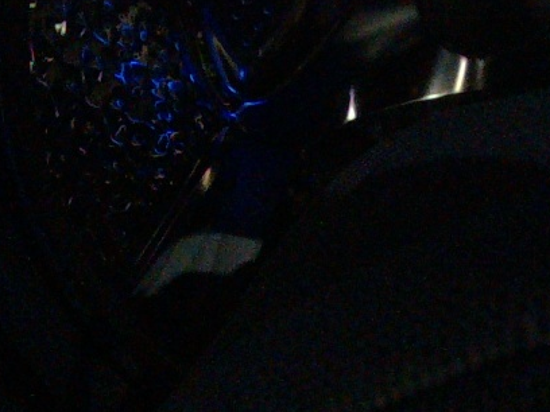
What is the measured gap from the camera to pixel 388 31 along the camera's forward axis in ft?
1.42

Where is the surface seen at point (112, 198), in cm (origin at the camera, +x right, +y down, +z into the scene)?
(-11.5, -0.6, 39.7)

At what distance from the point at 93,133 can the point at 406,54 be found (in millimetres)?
257

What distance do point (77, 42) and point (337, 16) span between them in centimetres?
20.2

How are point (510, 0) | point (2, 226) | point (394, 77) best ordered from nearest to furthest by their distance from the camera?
point (2, 226) → point (510, 0) → point (394, 77)

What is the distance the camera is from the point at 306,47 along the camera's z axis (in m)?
0.47

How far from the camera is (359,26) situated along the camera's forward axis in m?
0.44

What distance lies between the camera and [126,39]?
1.342 ft

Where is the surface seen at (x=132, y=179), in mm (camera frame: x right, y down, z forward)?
(-105, -20, 414)

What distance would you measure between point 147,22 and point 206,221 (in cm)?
16.4

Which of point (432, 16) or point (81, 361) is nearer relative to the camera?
point (81, 361)

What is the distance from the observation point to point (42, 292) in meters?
0.17

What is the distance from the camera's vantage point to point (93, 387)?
0.19m

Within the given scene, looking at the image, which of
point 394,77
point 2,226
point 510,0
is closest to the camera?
point 2,226

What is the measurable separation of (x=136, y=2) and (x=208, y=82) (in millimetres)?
105

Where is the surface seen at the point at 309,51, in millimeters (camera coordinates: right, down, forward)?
(30, -136, 468)

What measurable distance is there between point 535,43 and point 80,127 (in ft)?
1.12

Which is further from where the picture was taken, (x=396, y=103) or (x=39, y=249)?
(x=396, y=103)

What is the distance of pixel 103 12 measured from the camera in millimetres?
385

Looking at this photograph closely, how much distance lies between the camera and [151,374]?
0.22 metres

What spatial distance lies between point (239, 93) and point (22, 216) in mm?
371

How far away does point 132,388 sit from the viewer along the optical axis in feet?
0.69
